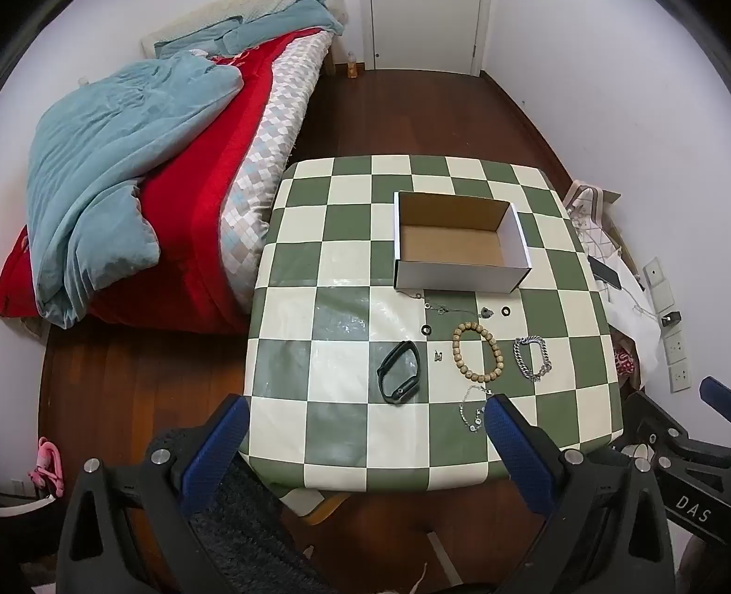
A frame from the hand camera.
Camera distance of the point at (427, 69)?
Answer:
170.0cm
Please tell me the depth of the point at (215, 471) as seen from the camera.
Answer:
7.0cm
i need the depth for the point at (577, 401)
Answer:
30.1cm
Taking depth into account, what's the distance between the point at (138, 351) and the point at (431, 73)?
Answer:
251.3cm
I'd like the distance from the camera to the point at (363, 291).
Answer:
38.9cm
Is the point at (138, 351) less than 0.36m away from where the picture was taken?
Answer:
Nope
